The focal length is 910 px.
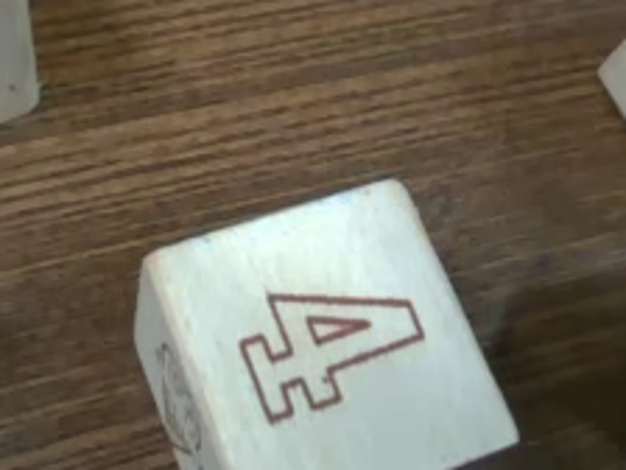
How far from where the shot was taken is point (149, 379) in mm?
112

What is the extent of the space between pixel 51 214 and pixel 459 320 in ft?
0.189

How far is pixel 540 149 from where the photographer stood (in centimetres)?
14.1

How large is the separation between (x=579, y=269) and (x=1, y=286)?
0.266ft

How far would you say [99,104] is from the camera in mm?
128

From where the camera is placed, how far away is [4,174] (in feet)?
0.396

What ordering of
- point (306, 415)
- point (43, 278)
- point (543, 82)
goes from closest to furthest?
point (306, 415)
point (43, 278)
point (543, 82)

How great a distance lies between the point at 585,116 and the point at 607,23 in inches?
0.74

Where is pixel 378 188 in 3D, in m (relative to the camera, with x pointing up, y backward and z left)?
(0.005, -0.097, -0.007)

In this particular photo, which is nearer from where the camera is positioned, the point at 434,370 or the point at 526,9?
the point at 434,370

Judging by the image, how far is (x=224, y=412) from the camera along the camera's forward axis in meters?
0.084

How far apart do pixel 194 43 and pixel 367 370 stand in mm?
66

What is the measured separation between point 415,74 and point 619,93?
31 mm

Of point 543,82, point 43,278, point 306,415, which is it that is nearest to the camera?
point 306,415

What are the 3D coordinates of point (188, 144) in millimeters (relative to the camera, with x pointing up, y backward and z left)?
(13, -129, 18)

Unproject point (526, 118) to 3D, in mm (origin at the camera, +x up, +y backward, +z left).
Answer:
(17, -143, -32)

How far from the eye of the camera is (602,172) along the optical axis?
0.465 ft

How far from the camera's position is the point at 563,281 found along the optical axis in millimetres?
133

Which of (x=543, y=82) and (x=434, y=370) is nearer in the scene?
(x=434, y=370)

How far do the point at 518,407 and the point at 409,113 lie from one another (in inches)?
1.80

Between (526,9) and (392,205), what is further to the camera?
(526,9)

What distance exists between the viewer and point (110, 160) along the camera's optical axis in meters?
0.125

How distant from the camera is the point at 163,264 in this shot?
8.9 centimetres
